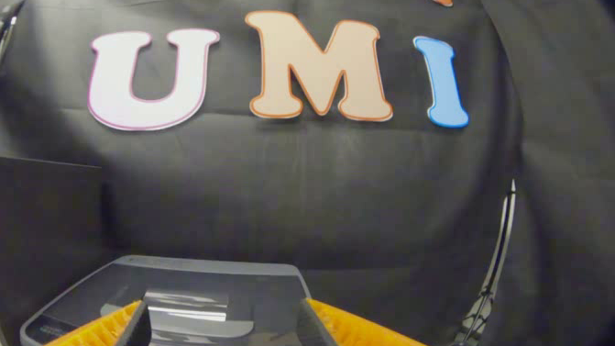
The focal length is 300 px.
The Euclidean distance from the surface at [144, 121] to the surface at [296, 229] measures 37.0 cm.
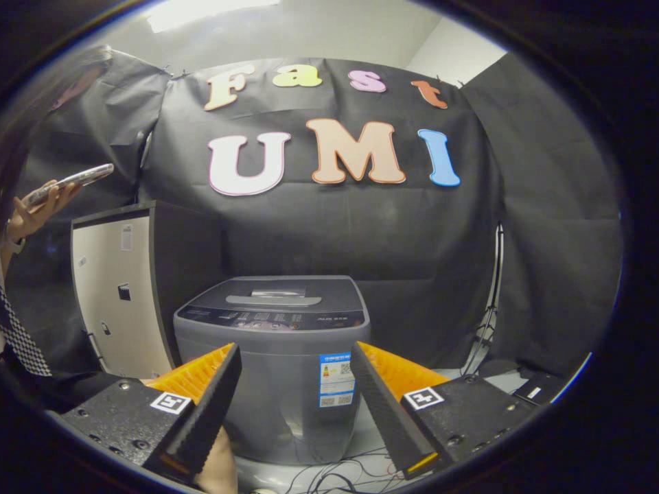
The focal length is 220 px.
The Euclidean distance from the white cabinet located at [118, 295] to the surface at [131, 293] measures 4.6 cm.
